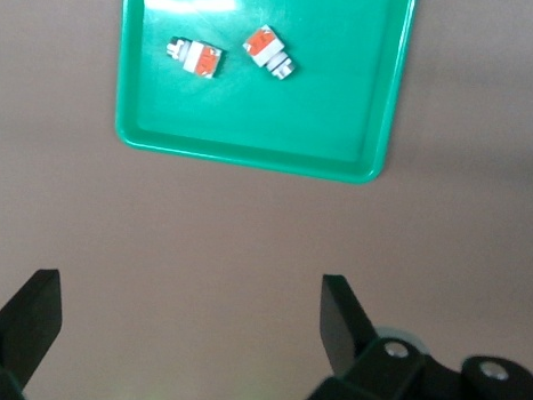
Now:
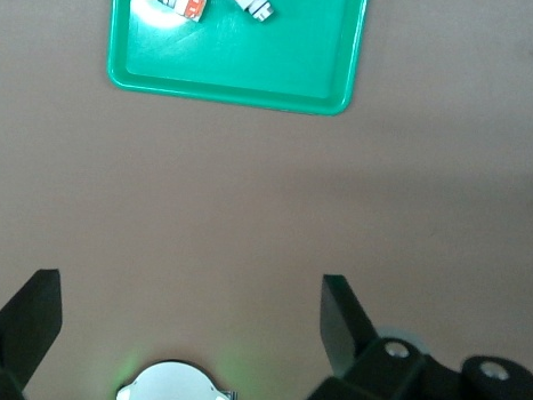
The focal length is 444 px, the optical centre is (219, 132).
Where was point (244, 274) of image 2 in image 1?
[263, 344]
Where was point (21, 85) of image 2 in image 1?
[32, 139]
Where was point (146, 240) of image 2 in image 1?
[159, 301]
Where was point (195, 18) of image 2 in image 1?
[208, 75]
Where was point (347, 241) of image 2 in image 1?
[378, 318]
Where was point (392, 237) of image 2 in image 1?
[430, 317]
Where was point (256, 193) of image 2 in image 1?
[275, 261]
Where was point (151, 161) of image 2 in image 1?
[163, 222]
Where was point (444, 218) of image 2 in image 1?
[495, 301]
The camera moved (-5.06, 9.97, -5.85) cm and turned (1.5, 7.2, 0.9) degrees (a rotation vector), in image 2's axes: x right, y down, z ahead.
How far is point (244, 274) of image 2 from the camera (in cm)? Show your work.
Same point in image 1: (263, 344)
Lens distortion: small
Corrected for the turn = (263, 344) rotated by (-1.5, -7.2, -0.9) degrees = (211, 357)
Shift in y = 357 − 274 = 83 px
Pixels from centre = 357 − 132 = 225 px
Depth = (focal length × move down − pixels from centre × move ahead) / shift = (444 × 9.97 − 225 × (-5.85)) / 83 = (4426.68 − (-1316.25)) / 83 = 5742.93 / 83 = 69.2 cm
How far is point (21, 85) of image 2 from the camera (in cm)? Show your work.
Same point in image 1: (32, 139)
Lens distortion: small
Corrected for the turn = (32, 139) rotated by (-1.5, -7.2, -0.9) degrees = (-38, 155)
Shift in y = 155 − 85 = 70 px
Pixels from centre = 155 − 132 = 23 px
Depth = (focal length × move down − pixels from centre × move ahead) / shift = (444 × 9.97 − 23 × (-5.85)) / 70 = (4426.68 − (-134.55)) / 70 = 4561.23 / 70 = 65.2 cm
